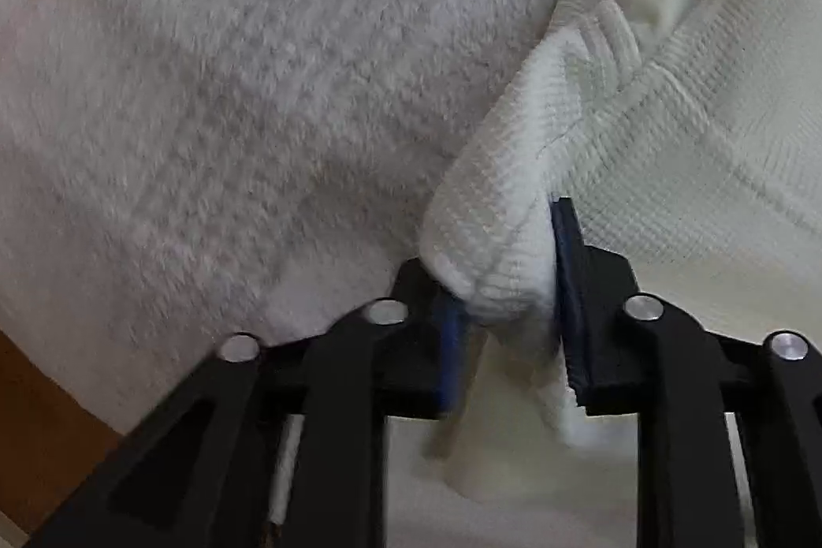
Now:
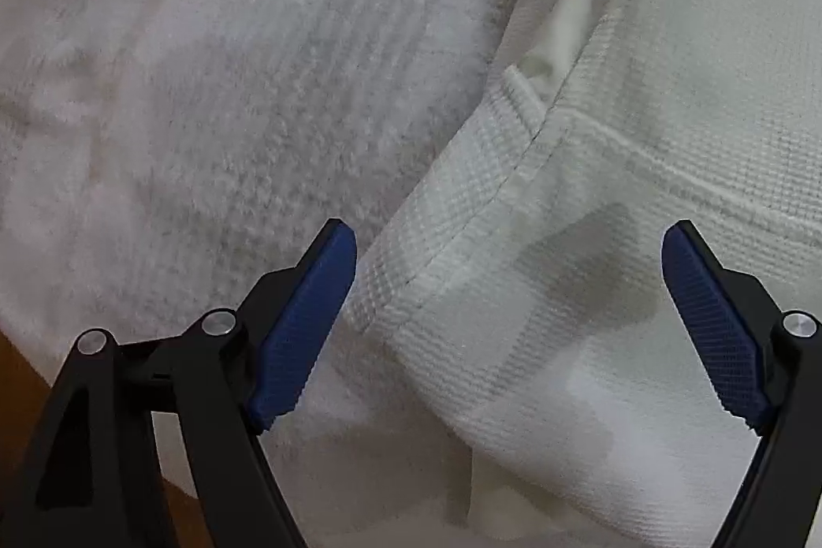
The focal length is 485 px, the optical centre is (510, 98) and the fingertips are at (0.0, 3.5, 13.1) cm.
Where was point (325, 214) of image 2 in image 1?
[348, 75]
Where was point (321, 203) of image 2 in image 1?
[345, 62]
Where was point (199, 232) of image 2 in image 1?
[172, 71]
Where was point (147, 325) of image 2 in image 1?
[73, 182]
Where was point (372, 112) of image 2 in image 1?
out of view
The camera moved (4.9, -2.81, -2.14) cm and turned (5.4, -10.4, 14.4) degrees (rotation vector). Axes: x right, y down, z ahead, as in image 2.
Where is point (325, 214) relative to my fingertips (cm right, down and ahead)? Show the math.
Same point in image 1: (348, 75)
Lens distortion: too large to triangulate
Depth by eye ≈ 17.7 cm
Right of the camera ≈ -7.3 cm
Down from the camera ≈ 4.5 cm
From the fingertips = (right, down, depth) - fingertips = (-7.3, 4.5, 17.7) - (0.0, 3.5, 13.1) = (-7.3, 1.0, 4.6) cm
Between the fingers? no
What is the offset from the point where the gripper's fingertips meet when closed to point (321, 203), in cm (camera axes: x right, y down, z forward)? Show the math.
Same point in image 1: (345, 62)
Lens distortion: small
Corrected for the turn = (345, 62) rotated by (-5.4, 10.4, -14.4) degrees = (440, 138)
Shift in x = 440 - 321 = 119 px
Pixels from centre = 440 - 510 = -70 px
Depth = (focal length · move right - pixels from centre · move ahead) / shift = (485 · 4.9 - (-70) · (-2.14)) / 119 = (2376.5 - 149.8) / 119 = 2226.7 / 119 = 18.7 cm
Right of the camera ≈ -7.9 cm
Down from the camera ≈ 4.4 cm
From the fingertips = (right, down, depth) - fingertips = (-7.9, 4.4, 18.7) - (0.0, 3.5, 13.1) = (-7.9, 0.9, 5.6) cm
Between the fingers? no
